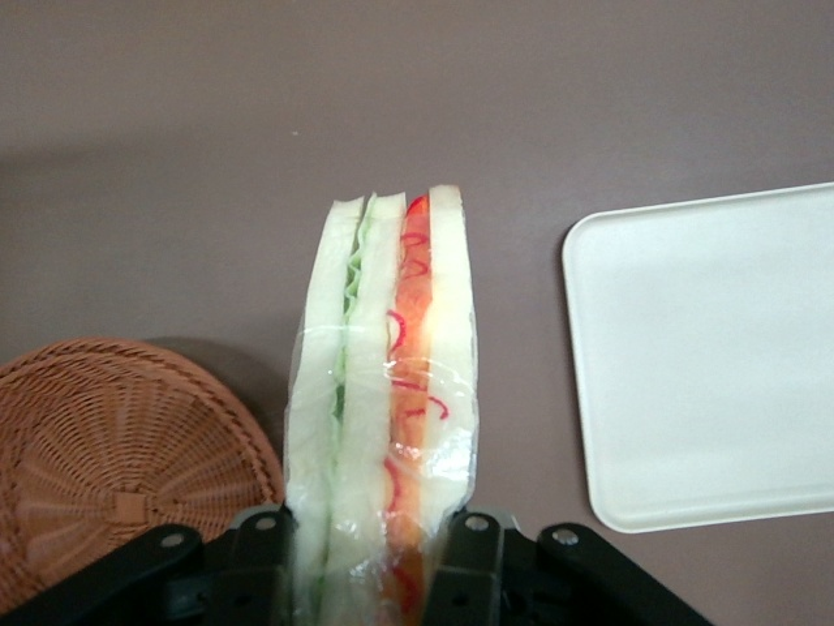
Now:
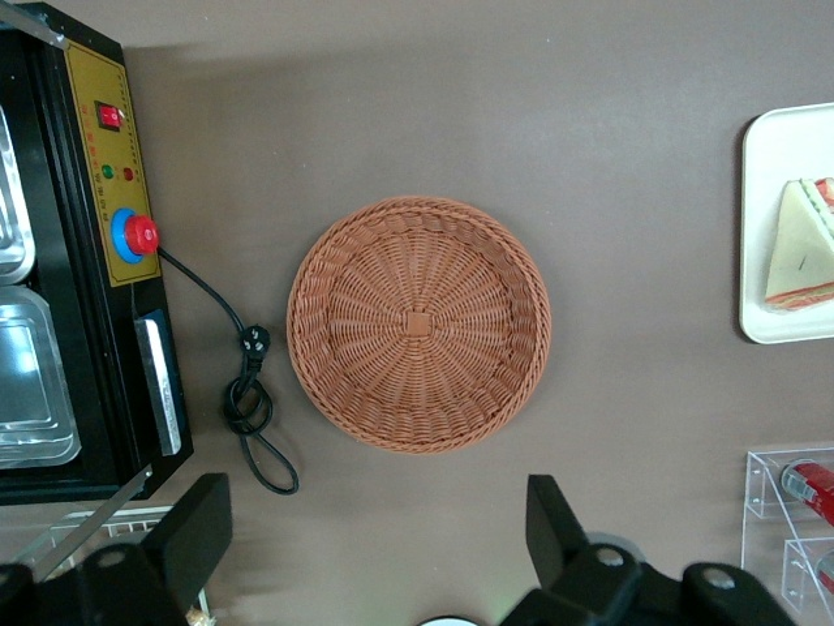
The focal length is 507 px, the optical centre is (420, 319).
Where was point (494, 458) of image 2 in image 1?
out of view
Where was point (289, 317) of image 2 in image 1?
out of view
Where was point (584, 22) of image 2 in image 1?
[340, 111]
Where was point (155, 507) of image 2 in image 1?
out of view
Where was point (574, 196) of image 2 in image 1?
hidden
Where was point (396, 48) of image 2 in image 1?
[105, 147]
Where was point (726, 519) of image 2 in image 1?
out of view
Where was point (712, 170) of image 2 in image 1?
[527, 292]
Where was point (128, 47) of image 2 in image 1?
out of view
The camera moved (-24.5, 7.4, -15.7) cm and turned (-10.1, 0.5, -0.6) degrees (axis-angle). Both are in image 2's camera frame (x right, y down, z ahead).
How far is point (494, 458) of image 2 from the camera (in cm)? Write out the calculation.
Same point in image 1: out of view, so can't triangulate
Depth ≈ 65.0 cm
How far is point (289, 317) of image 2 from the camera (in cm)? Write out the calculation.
Same point in image 1: out of view, so can't triangulate
Depth ≈ 56.0 cm
